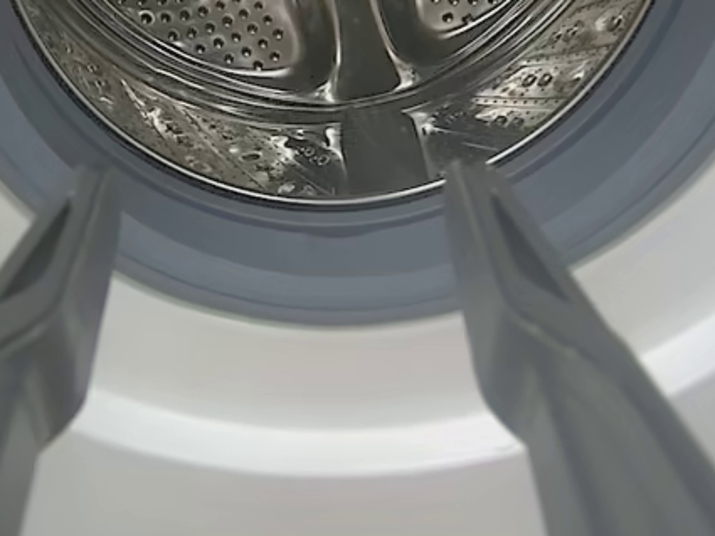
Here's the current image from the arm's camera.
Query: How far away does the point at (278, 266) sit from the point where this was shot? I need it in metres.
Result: 0.396 m.
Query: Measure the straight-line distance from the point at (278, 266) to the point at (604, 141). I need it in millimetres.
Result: Looks like 162 mm.
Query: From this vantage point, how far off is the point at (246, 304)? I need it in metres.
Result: It's roughly 0.394 m from the lens.
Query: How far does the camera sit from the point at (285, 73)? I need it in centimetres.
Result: I'd say 74.5 cm.
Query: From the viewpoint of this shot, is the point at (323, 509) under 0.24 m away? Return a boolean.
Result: False
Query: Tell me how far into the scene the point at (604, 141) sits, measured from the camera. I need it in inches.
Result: Depth: 15.3 in.
